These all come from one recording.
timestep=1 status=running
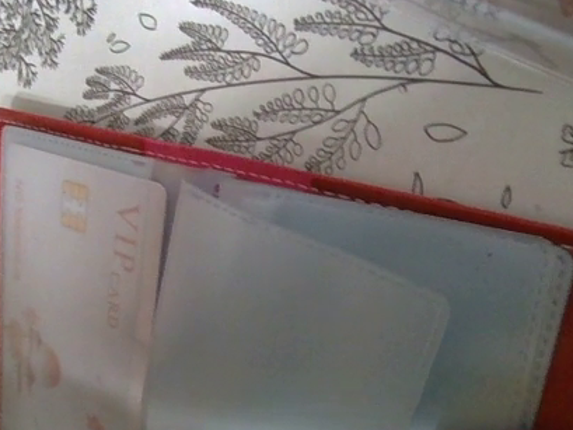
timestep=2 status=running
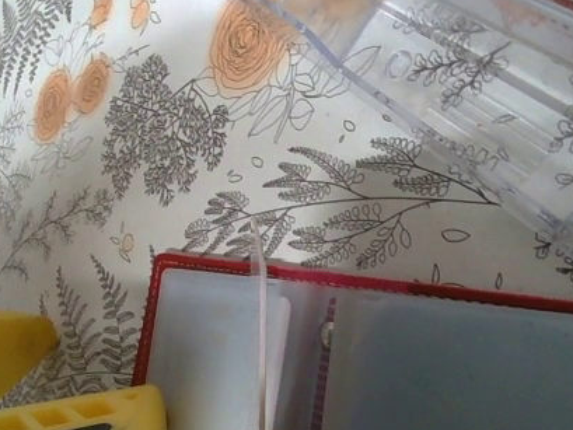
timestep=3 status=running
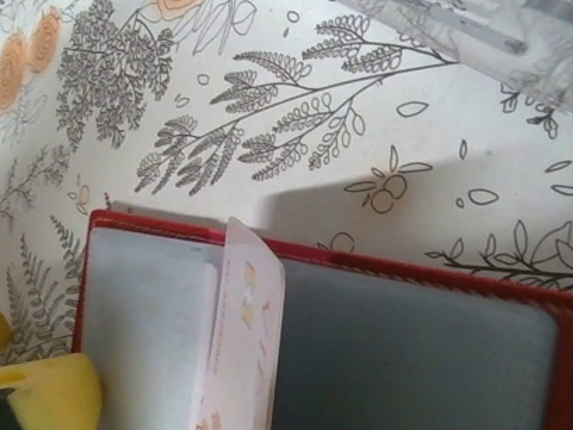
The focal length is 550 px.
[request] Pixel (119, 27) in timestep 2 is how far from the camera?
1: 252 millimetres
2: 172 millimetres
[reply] 1
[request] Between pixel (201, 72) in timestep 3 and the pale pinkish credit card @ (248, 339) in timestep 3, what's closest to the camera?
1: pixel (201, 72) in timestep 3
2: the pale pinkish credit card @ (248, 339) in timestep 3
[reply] 2
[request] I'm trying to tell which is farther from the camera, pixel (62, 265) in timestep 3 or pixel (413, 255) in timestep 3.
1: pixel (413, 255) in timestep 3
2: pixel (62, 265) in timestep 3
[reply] 2
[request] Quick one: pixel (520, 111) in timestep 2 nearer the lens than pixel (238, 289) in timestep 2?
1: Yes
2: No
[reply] 1
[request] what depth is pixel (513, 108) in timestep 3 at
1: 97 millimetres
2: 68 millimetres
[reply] 1
